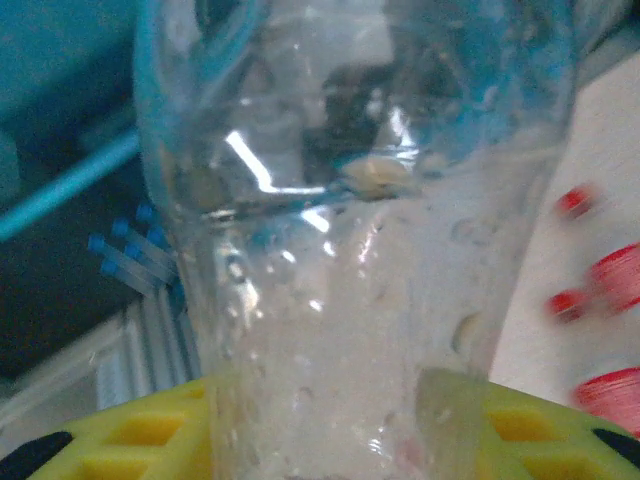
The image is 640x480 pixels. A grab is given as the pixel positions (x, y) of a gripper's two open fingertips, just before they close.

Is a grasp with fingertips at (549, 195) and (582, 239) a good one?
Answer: Yes

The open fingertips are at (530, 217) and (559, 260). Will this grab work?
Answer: No

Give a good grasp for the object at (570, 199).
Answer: [[555, 197], [593, 230]]

